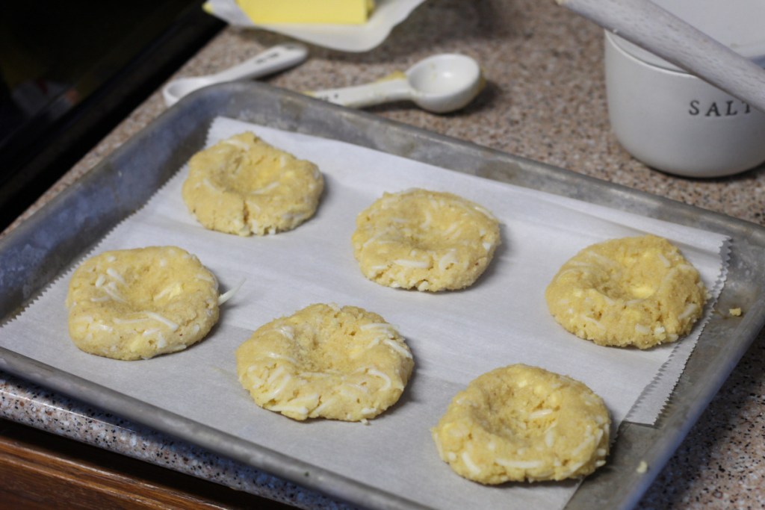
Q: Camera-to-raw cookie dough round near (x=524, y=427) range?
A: 64.9cm
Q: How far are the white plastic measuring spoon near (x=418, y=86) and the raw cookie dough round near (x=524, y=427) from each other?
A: 30.3cm
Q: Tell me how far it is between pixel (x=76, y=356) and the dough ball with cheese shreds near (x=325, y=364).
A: 12.8cm
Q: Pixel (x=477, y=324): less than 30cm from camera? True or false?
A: false
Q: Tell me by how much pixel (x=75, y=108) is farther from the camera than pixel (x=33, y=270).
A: 16.4cm
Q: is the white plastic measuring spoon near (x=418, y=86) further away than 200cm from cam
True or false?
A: false
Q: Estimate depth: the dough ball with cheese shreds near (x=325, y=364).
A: 68.7cm
